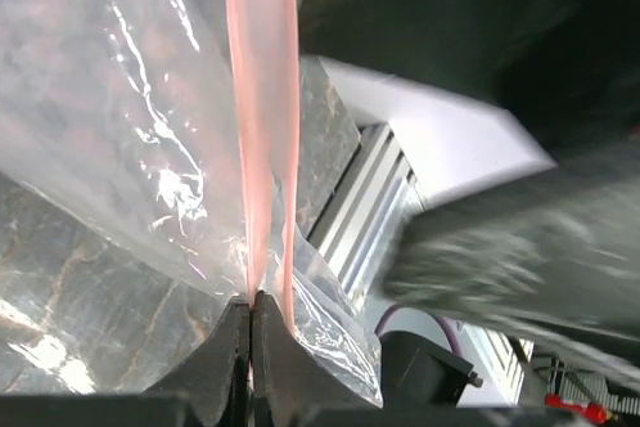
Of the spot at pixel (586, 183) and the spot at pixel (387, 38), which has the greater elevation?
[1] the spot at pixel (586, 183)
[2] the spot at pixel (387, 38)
1
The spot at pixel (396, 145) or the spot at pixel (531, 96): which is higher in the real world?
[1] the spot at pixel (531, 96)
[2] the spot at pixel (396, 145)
1
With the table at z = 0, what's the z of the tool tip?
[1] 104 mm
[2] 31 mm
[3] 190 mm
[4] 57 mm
3
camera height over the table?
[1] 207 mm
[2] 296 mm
2
